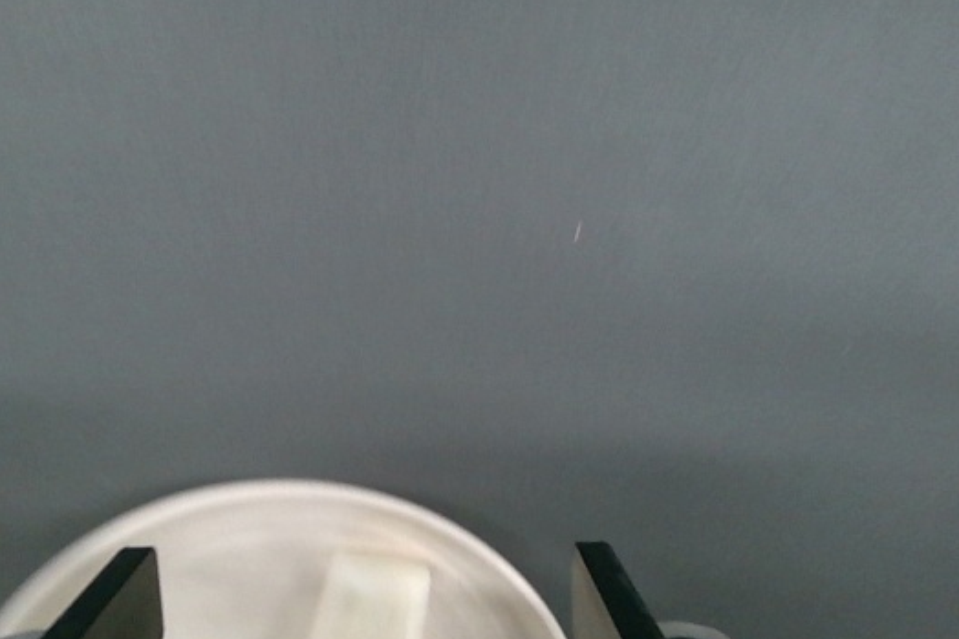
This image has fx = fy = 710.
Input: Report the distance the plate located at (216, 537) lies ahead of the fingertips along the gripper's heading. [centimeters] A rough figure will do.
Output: The plate located at (216, 537) lies ahead of the gripper tips, along the gripper axis, by 6 centimeters.
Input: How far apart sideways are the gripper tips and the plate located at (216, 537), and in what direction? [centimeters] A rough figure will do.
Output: Compared with the fingertips, the plate located at (216, 537) sits off to the side by 5 centimeters to the left.
